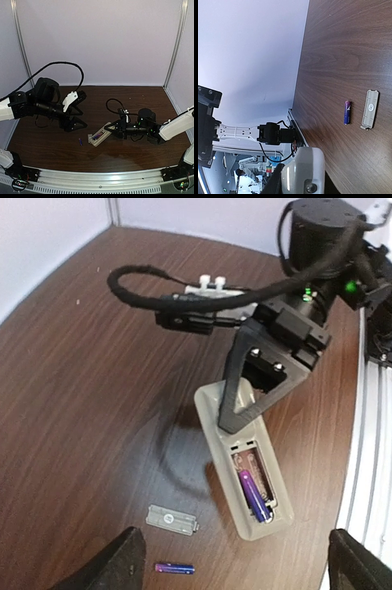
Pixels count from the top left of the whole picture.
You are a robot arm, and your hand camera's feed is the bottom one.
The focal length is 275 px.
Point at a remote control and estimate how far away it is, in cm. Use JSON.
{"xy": [228, 476], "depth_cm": 20.8}
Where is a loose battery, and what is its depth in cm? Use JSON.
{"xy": [174, 568], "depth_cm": 26.4}
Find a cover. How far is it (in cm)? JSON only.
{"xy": [171, 519], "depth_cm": 29.7}
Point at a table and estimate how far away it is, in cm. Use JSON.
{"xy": [72, 402], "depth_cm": 35.7}
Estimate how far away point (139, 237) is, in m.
0.594
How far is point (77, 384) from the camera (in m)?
0.371
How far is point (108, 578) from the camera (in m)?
0.063
